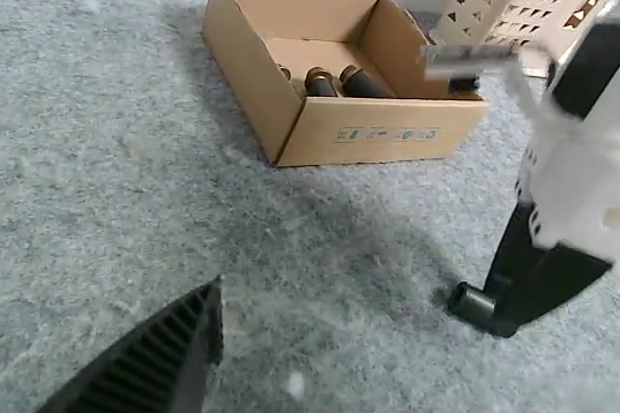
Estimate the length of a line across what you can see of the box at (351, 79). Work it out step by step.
Physical span ≈ 18.3 cm
Edge pixels: (219, 63), (478, 95)
Apparent span = √((478 - 219)² + (95 - 63)²) = 261 px
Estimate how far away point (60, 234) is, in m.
0.241
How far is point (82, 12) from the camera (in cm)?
36.7
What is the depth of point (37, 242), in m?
0.235
